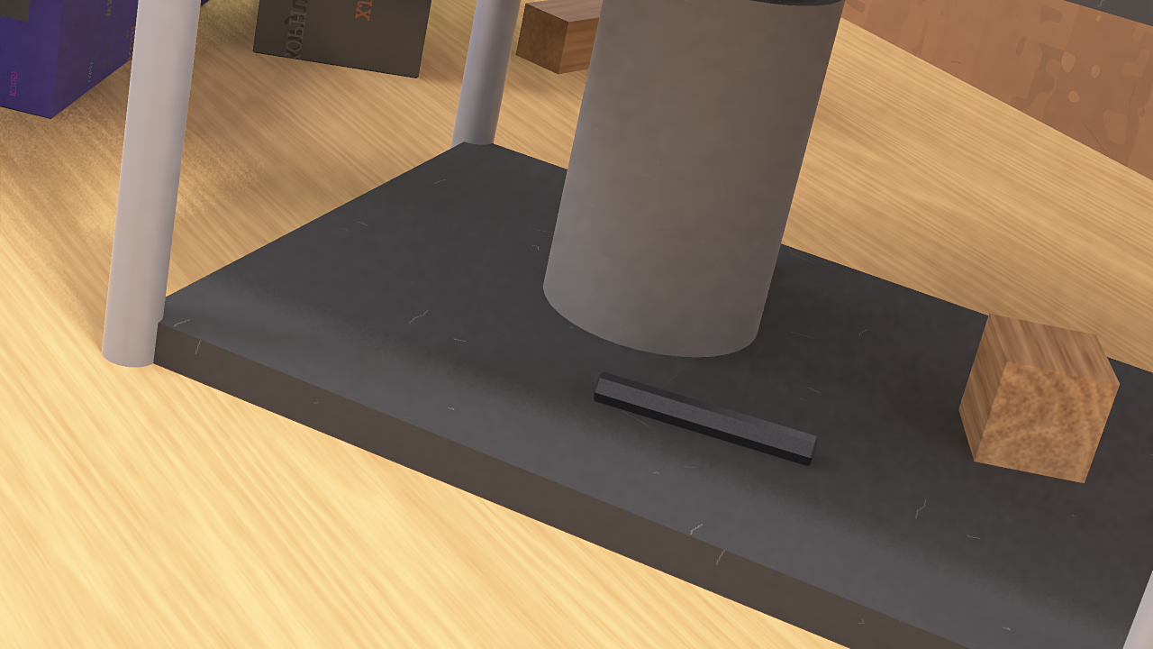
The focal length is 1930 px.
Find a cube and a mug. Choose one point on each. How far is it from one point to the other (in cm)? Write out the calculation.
Cube: at (1038, 398), depth: about 55.7 cm
Mug: at (686, 169), depth: about 56.4 cm
Offset across the image: about 12.1 cm
Depth offset = 56.4 - 55.7 = 0.7 cm
Straight-line distance = sqrt(offset across the image^2 + depth offset^2) = sqrt(12.1^2 + 0.7^2) = 12.1 cm
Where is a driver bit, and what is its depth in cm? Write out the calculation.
Pixel: (705, 418)
Edges: (596, 385), (813, 451)
Size in the image = sqrt((813 - 596)^2 + (451 - 385)^2) = 227 px
Real size: about 6.4 cm
Distance from the camera = focal length * real size / size in the image = 1930 * 6.4 / 227 = 54.4 cm
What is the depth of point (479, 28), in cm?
70.7
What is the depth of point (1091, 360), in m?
0.566
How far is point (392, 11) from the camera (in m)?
0.806
